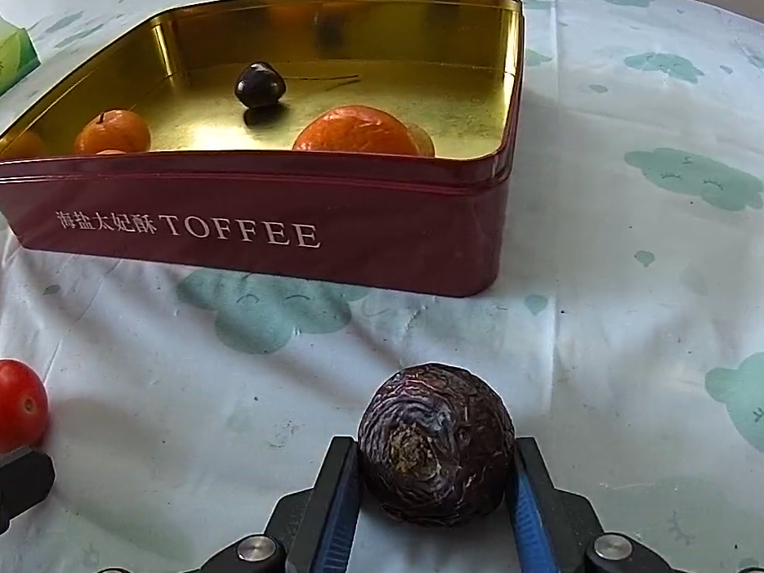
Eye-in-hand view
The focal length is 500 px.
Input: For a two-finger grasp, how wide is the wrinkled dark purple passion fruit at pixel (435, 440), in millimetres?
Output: 36 millimetres
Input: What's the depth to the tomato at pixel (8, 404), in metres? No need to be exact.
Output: 0.11 metres
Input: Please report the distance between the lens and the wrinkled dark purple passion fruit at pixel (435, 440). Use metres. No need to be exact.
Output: 0.10 metres
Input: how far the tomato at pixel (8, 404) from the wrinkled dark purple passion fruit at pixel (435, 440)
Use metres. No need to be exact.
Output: 0.13 metres
